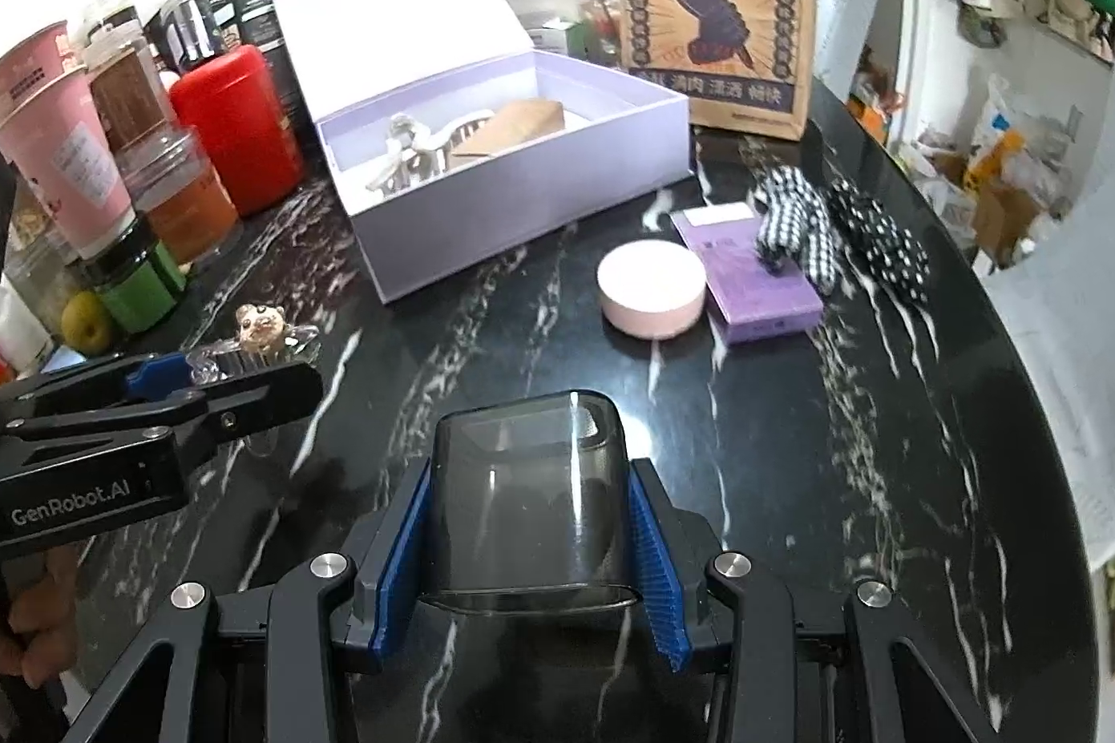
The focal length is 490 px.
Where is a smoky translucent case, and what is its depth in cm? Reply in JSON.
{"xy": [534, 506], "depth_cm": 9.3}
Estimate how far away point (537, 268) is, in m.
0.271
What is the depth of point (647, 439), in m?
0.186
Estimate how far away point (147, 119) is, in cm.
28.4
